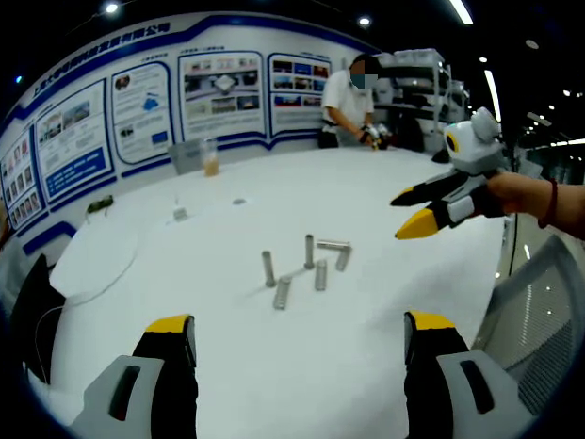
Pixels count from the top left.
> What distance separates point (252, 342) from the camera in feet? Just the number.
0.6
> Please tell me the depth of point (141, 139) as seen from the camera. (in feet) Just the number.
4.9
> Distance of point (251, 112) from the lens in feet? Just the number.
6.6
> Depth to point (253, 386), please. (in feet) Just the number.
0.5
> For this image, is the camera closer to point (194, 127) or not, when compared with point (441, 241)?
no
